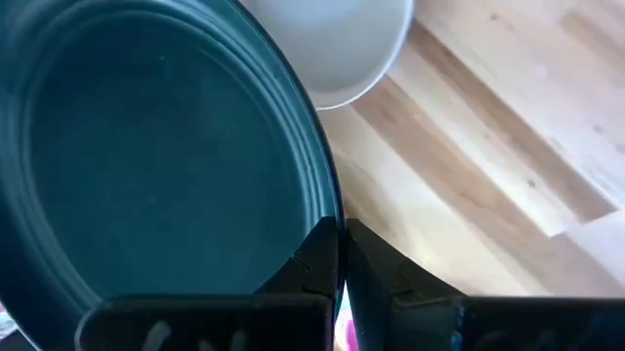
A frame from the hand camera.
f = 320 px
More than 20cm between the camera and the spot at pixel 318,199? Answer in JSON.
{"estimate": false}

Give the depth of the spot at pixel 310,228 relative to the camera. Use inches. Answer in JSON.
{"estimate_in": 4.8}

